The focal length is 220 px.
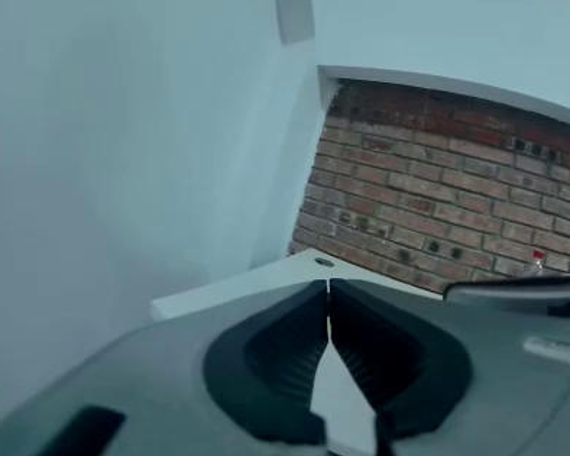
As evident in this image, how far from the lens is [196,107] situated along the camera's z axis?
509 mm

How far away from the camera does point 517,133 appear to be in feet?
1.420

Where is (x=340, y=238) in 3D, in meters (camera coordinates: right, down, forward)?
(0.197, 0.040, 0.773)

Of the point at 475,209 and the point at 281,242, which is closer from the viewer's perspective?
the point at 475,209

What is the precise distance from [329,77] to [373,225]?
0.584 meters

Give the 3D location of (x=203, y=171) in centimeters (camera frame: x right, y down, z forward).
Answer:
(-24.1, -15.6, 61.3)

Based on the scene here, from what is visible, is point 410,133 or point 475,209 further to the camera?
point 410,133

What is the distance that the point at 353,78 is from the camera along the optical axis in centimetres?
70.0

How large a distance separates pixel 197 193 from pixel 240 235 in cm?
20.0

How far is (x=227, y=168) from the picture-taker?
683 millimetres

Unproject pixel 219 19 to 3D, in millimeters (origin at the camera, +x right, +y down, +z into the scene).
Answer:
(-205, -545, 421)

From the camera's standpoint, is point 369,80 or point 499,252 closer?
point 499,252

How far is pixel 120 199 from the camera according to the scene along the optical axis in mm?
453

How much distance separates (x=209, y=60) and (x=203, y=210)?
1.423 ft

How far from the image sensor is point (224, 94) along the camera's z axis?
55.7 cm

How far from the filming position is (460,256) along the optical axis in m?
0.576

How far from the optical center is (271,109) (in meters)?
0.659

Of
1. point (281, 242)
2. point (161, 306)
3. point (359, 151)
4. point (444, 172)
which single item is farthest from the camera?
point (281, 242)

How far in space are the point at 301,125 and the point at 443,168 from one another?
19.97 inches

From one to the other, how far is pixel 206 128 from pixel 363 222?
0.585 metres

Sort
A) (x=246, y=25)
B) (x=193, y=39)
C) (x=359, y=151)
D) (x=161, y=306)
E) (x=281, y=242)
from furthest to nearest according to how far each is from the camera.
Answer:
(x=281, y=242)
(x=359, y=151)
(x=246, y=25)
(x=193, y=39)
(x=161, y=306)

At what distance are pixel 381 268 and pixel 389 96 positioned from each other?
2.058ft

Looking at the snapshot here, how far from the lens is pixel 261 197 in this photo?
69.5cm
